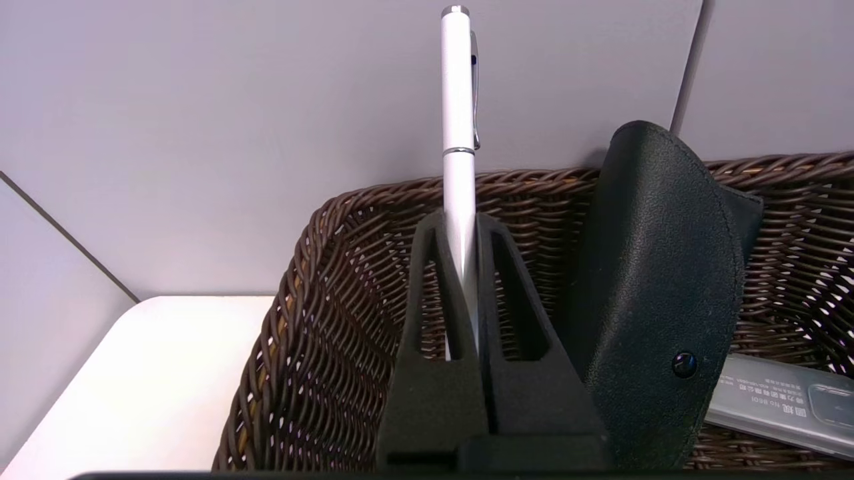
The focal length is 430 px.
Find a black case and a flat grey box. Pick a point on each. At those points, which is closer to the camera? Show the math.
Black case: pixel (658, 286), depth ≈ 16.7 cm
Flat grey box: pixel (781, 399), depth ≈ 19.8 cm
Comparison: 16.7 < 19.8
Closer to the camera: black case
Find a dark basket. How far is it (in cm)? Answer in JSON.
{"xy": [321, 279], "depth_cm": 20.8}
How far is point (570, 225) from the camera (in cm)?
22.2
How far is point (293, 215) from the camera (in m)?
0.270
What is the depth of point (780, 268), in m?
0.225
